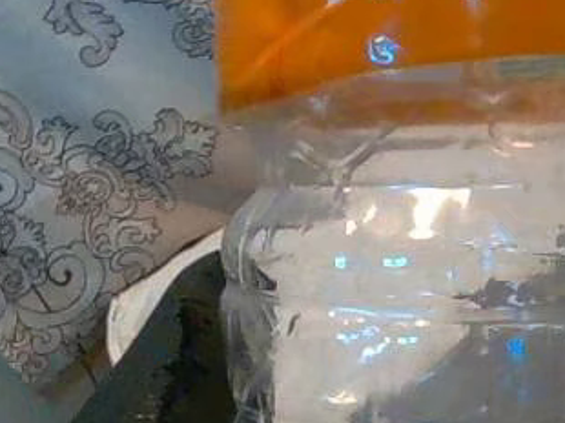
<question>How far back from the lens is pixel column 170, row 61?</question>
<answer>69.1 centimeters</answer>
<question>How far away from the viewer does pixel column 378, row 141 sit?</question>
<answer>7.0 centimeters</answer>
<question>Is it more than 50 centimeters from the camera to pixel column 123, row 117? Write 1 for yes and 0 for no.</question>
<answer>1</answer>
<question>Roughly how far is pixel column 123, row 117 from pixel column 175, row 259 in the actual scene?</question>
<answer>13.8 centimeters</answer>
